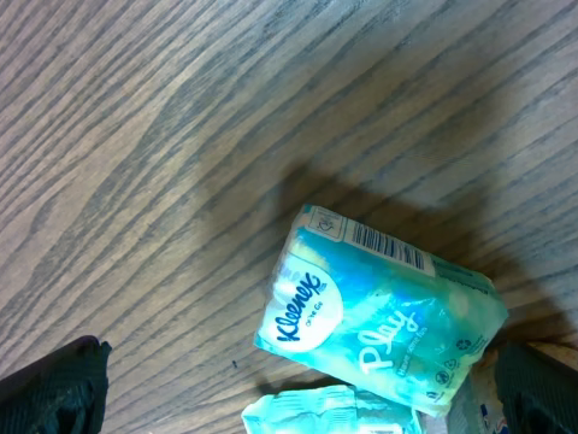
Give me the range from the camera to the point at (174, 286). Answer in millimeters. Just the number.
175
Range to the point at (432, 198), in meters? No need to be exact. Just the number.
0.14
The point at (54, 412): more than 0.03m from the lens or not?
Yes.
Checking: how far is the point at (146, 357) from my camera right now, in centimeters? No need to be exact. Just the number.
20
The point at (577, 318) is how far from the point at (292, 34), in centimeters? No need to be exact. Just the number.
15
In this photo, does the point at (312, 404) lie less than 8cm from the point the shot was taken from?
No.
